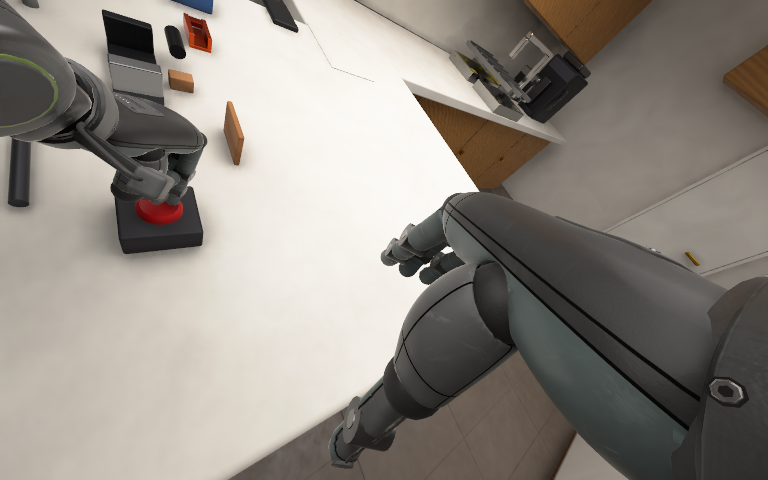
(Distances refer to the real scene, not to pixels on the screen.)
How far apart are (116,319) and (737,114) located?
4.03m

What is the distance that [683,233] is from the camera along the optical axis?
254.3 centimetres

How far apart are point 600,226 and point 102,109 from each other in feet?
12.87

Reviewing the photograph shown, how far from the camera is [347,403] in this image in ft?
1.35

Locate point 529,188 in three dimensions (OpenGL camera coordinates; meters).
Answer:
(1.938, 0.686, -3.587)

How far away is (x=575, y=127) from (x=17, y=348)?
162.31 inches

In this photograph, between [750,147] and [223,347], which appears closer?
[223,347]

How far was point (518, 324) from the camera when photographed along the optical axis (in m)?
0.07

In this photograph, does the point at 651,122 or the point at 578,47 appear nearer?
the point at 578,47

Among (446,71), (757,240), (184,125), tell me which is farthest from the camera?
(757,240)

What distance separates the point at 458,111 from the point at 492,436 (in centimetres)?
207.8

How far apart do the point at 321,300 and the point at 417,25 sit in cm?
219.8

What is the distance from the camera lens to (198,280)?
0.39 m

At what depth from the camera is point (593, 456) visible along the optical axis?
59.21 inches

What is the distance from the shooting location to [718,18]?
2.30 m

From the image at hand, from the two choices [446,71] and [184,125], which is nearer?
[184,125]

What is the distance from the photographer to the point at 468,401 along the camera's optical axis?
63.76 inches

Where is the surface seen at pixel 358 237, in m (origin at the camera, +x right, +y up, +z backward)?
(-0.057, 0.006, -0.602)

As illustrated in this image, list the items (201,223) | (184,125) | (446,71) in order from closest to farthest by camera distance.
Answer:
(184,125), (201,223), (446,71)

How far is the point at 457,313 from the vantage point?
8.5cm

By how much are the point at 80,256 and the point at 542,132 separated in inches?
120.45

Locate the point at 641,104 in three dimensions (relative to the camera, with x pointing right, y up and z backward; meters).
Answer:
(2.591, 1.363, -2.710)

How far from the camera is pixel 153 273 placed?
36.9 centimetres
